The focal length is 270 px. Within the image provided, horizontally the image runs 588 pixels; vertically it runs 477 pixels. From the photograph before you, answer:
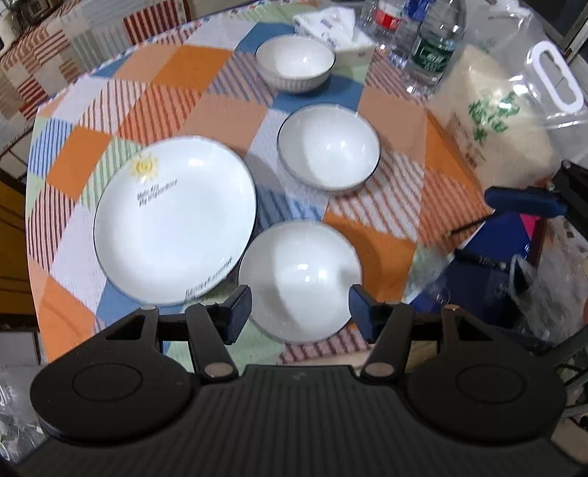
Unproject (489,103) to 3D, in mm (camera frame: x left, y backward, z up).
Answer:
(-239, -257, 156)

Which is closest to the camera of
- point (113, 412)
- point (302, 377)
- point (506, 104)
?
point (113, 412)

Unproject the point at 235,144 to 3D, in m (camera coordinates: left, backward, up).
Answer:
(0.086, -0.358, 0.115)

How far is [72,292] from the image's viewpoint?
27.9cm

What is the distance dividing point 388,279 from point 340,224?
0.09 meters

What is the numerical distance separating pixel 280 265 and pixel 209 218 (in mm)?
98

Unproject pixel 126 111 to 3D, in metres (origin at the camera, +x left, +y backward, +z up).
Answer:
(0.292, -0.373, 0.199)

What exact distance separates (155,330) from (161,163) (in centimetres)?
29.0

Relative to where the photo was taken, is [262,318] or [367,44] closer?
[262,318]

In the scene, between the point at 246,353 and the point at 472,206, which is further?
the point at 472,206

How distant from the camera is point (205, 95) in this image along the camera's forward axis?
38.5 cm

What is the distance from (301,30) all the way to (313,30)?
0.04m

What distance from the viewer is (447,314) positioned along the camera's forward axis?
0.282 feet

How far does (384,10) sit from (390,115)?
0.21 m

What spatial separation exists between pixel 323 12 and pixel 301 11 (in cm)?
14.0

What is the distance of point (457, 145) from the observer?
0.35 metres

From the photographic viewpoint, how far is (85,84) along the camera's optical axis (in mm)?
397

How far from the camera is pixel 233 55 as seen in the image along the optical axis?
0.42 m

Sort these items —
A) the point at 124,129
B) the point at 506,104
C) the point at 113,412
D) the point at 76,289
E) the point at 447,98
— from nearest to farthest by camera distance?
the point at 113,412 < the point at 506,104 < the point at 76,289 < the point at 447,98 < the point at 124,129

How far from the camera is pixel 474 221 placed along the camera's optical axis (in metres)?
0.34

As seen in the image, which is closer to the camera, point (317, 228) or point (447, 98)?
point (317, 228)

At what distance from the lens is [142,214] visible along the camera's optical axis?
297 millimetres

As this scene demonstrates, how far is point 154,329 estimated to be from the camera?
2.99 inches
